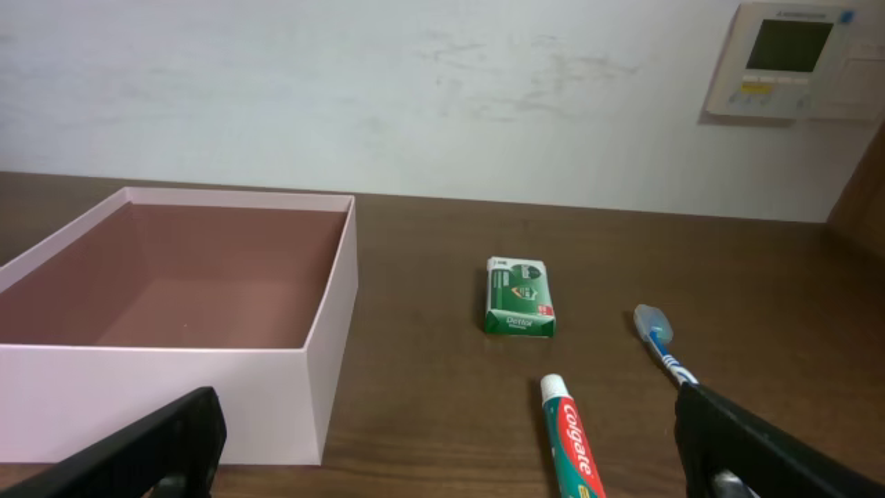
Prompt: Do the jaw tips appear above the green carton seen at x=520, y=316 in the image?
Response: No

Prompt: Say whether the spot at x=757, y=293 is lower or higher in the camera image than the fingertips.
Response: Higher

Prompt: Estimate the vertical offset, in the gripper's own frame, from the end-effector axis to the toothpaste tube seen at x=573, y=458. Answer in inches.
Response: 5.8 inches down

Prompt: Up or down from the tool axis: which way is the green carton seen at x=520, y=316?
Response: Down

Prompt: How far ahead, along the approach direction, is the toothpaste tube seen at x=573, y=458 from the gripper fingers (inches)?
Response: 4.4 inches

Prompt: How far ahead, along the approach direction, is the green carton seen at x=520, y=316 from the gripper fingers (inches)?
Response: 9.4 inches

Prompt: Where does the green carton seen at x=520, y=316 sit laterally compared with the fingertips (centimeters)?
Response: 6.5 centimeters right

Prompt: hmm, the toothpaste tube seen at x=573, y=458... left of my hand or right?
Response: Right

